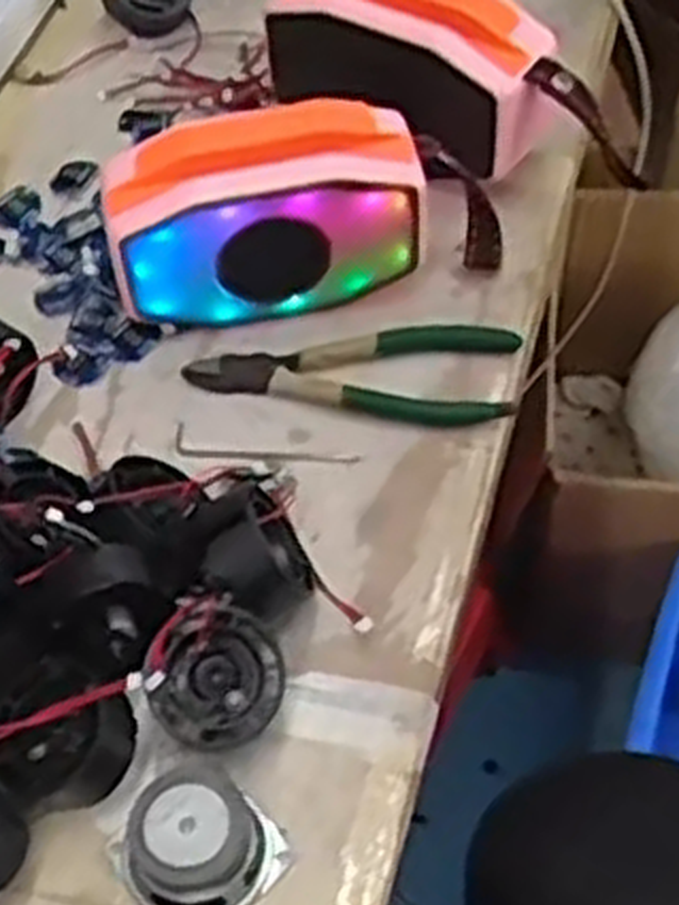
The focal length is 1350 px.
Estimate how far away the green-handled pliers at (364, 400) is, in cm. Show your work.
Edge pixels: (181, 375), (522, 339)
True size across the view: about 15.9 cm
Size in the image = sqrt((522 - 181)^2 + (375 - 339)^2) = 343 px
Depth = focal length * true size / size in the image = 1350 * 15.9 / 343 = 62.6 cm
